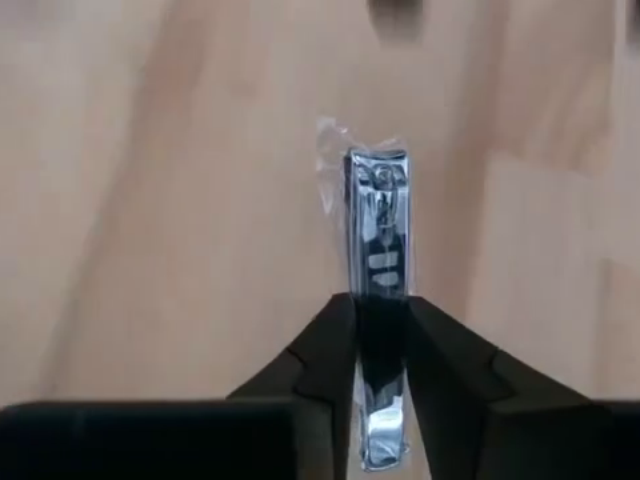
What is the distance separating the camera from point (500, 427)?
0.05 meters

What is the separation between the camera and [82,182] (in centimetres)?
16.4

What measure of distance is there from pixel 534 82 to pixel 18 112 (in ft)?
0.67

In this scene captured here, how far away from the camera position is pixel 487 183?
16.1cm

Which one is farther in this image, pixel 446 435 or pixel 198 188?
pixel 198 188

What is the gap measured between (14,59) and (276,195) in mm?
119

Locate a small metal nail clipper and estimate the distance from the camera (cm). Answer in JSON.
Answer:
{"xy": [376, 228], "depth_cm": 9.8}

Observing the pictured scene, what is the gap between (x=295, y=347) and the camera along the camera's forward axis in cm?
7.7

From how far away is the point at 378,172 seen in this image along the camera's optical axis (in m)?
0.10

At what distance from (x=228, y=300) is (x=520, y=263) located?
0.11 m

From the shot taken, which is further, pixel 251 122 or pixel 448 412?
pixel 251 122

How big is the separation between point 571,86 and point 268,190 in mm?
129

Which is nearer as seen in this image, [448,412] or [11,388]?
[448,412]

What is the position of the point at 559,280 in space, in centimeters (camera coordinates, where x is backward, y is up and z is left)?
(-15.3, -1.5, -8.7)

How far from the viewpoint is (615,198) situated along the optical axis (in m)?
0.16

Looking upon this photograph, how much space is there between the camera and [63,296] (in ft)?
0.51

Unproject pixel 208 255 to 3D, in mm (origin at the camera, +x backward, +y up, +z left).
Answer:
(-157, -6, 40)

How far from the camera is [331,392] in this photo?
0.205 ft
